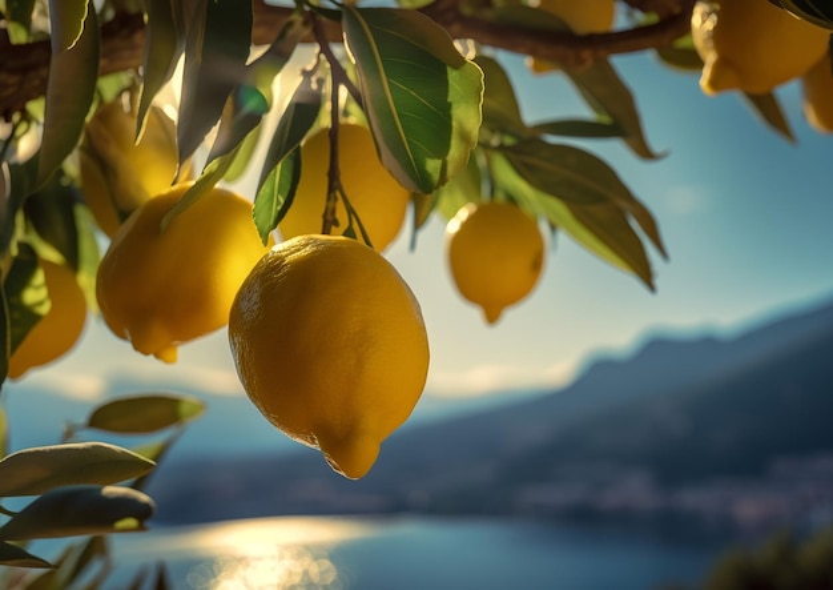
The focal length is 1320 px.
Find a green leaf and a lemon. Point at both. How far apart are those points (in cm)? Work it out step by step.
Green leaf: at (414, 93), depth ≈ 52.2 cm
Lemon: at (330, 346), depth ≈ 49.5 cm
Gap in the image plane ≈ 10.4 cm
Depth gap = 52.2 - 49.5 = 2.7 cm
Total distance = sqrt(gap in the image plane^2 + depth gap^2) = sqrt(10.4^2 + 2.7^2) = 10.7 cm
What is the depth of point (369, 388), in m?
0.501
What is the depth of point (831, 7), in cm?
48.0
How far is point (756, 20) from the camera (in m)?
0.625
